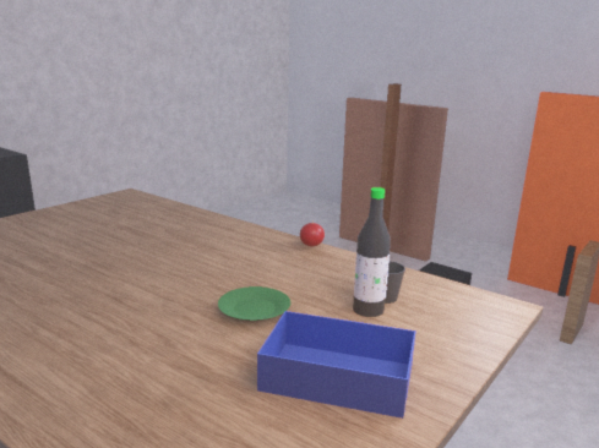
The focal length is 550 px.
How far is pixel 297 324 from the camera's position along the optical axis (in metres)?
1.143

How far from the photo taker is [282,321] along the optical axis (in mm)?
1119

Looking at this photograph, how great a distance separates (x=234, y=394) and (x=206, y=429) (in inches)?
3.97

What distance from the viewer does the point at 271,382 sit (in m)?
0.998

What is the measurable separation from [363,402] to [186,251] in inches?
33.80

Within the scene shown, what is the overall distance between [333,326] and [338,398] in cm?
18.2

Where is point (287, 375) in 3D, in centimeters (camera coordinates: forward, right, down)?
(98.4, -2.2, 27.2)

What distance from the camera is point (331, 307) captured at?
1333 millimetres

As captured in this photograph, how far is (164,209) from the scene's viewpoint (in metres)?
2.030

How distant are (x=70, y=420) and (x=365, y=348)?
559 mm

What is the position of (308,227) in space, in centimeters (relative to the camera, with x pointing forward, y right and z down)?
(168.9, 2.7, 1.1)

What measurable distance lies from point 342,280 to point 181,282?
425 millimetres

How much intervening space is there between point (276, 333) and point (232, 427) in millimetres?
220

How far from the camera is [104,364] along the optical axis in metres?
1.086

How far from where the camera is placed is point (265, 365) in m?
0.990

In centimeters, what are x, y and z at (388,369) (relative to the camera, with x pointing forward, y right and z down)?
(108.4, 17.8, 28.9)

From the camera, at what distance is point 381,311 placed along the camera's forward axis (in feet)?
4.263

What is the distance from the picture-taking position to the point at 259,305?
1328mm
